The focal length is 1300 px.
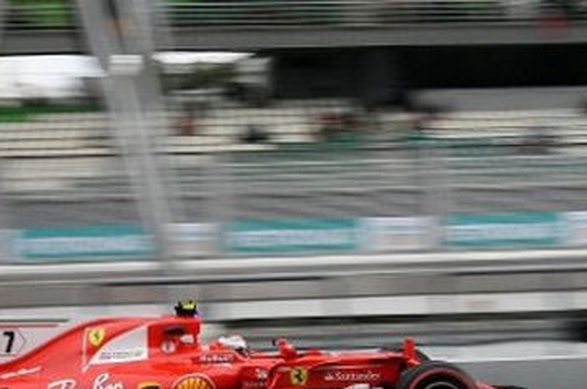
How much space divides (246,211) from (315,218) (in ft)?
2.24

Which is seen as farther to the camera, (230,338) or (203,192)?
(203,192)

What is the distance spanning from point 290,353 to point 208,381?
0.52 metres

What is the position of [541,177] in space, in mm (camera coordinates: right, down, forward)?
(2496, -175, 13174)

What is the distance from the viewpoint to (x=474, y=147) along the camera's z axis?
43.7 feet

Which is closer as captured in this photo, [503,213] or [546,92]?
[503,213]

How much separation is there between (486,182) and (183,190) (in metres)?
3.01

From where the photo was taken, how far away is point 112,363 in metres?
7.79

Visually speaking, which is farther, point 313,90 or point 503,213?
point 313,90

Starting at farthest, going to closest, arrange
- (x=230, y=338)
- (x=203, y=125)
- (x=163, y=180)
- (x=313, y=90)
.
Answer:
(x=313, y=90) → (x=203, y=125) → (x=163, y=180) → (x=230, y=338)

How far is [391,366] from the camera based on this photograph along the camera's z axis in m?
7.90

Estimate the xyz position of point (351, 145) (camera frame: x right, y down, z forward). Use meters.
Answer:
(0.59, -0.50, 13.33)

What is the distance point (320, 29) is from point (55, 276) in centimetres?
1660

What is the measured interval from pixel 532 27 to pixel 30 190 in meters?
16.3

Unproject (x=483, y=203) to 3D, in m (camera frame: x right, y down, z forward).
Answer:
(1.87, 0.09, 12.92)

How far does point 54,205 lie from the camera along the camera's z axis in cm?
1252

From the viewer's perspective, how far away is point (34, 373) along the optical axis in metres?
7.85

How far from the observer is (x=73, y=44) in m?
25.2

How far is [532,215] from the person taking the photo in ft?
42.6

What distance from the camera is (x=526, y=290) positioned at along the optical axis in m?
10.5

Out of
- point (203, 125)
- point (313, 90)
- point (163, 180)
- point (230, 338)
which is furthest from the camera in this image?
point (313, 90)

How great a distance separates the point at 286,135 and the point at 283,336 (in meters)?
6.50

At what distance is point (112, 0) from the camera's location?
1335cm
